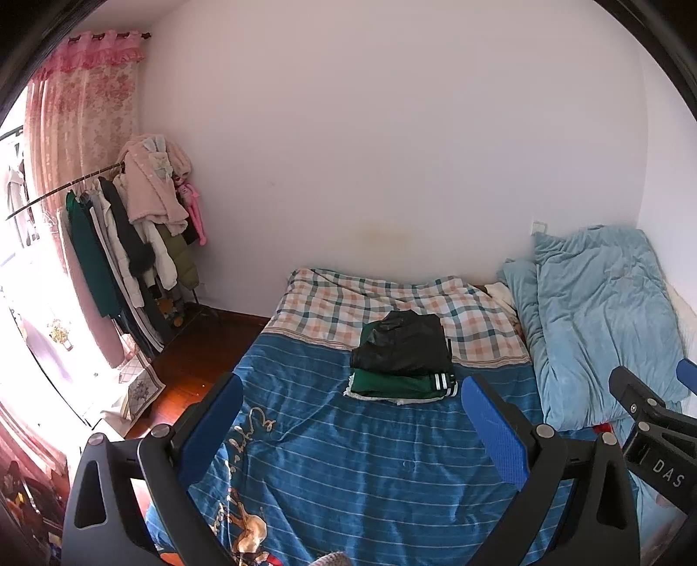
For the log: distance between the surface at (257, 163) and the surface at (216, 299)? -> 107 centimetres
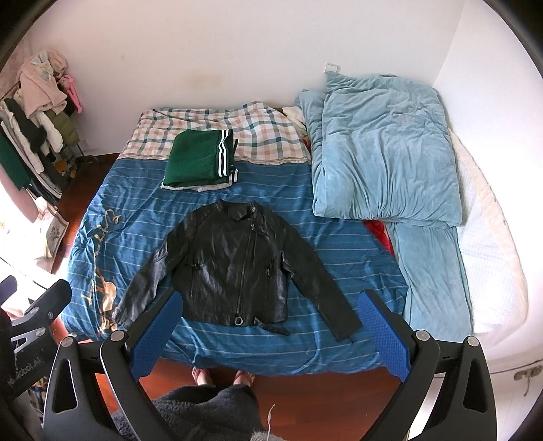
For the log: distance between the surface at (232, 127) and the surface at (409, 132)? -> 98 centimetres
